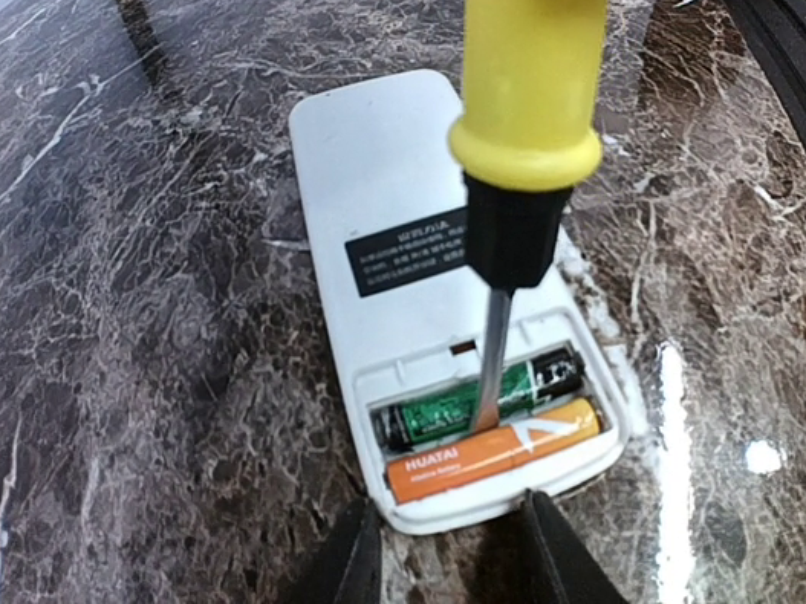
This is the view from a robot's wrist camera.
> Cutting a taut straight cable from the camera to each object, which object, the remote control @ (378,152) or the screwdriver @ (528,71), gets the longer cable?
The remote control
> A person stands across from the camera looking straight at it. To that person, is the remote control @ (378,152) on the right or left side of the screwdriver @ (528,71)?
Right
> A mislabeled point sits on the remote control @ (378,152) although it was supposed to mark the screwdriver @ (528,71). Is the mistake an offset to the left or right?
Left
